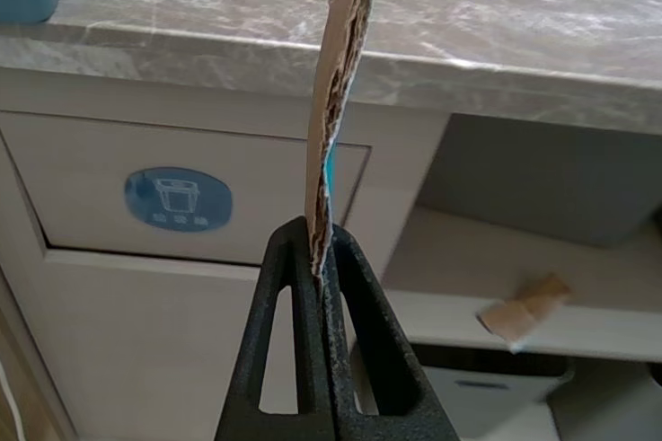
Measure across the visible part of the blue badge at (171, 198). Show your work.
True size: about 9.8 cm
Edge pixels: (125, 192), (232, 206)
Apparent size = sqrt((232 - 125)^2 + (206 - 192)^2) = 108 px
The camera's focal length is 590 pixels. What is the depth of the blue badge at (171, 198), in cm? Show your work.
Depth = focal length * true size / apparent size = 590 * 9.8 / 108 = 53.5 cm
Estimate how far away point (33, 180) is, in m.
0.524
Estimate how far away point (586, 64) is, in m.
0.378
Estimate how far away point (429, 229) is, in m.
0.850
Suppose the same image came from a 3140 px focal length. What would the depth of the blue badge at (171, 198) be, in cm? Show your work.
Depth = focal length * true size / apparent size = 3140 * 9.8 / 108 = 284.9 cm
